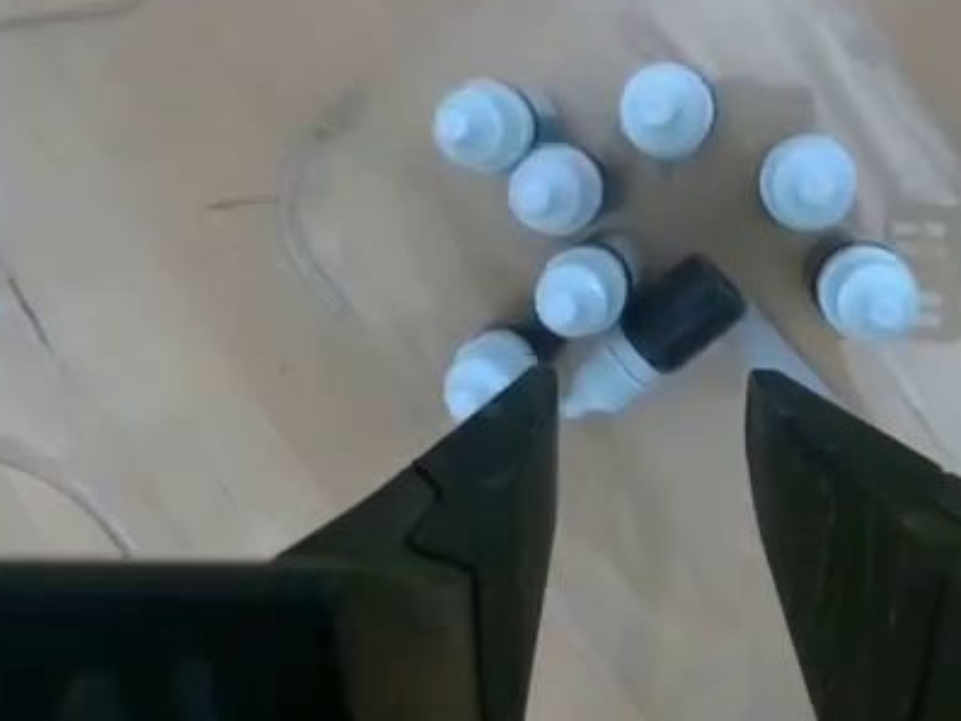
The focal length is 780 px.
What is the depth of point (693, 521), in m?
0.202
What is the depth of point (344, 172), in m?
0.204
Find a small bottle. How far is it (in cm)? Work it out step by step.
Pixel: (669, 97)
Endpoints: (620, 111), (715, 111)
Size in pixels = 715 - 620 = 95 px
True size ≈ 1.8 cm
Distance from the camera = focal length · true size / size in pixels = 780 · 1.8 / 95 = 14.8 cm
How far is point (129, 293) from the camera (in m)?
0.224
